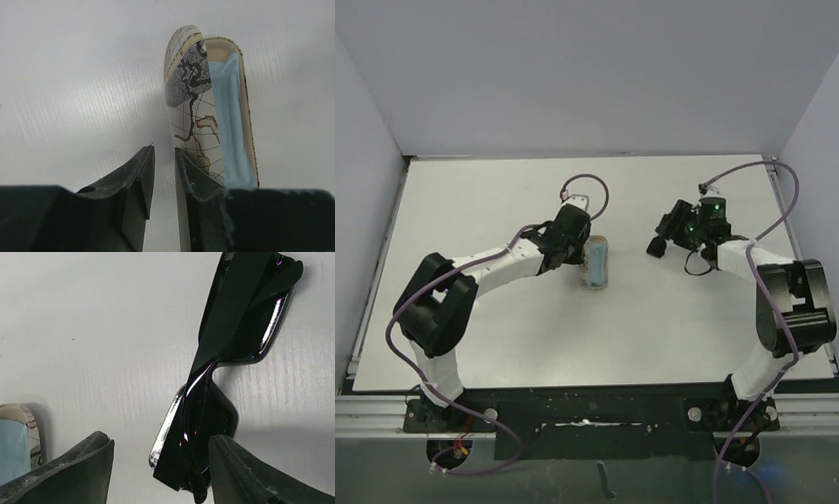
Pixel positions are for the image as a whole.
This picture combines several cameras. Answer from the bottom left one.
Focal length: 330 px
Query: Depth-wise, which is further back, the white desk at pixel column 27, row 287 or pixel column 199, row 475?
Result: the white desk at pixel column 27, row 287
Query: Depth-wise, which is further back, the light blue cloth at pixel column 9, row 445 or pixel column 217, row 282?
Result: the light blue cloth at pixel column 9, row 445
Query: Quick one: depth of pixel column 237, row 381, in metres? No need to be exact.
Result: 0.19 metres
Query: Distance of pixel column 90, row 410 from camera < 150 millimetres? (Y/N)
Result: N
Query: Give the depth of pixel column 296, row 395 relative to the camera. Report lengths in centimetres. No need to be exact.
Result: 17 centimetres
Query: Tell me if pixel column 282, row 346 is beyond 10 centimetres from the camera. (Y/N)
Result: Y
